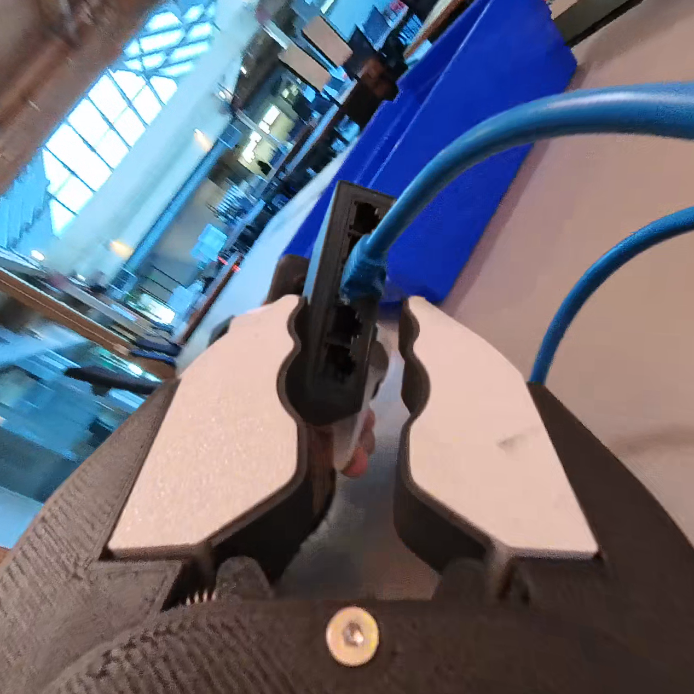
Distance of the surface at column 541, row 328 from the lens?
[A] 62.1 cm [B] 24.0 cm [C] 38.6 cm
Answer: B
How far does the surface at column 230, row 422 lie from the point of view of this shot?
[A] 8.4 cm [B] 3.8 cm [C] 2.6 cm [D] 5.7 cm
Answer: A
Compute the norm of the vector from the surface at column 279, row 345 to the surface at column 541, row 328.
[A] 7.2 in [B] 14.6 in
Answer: A
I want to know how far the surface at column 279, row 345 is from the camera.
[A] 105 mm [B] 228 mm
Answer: A
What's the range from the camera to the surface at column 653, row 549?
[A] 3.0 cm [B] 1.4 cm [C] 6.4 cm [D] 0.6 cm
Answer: C
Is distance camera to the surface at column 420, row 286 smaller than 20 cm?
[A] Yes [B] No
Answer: B
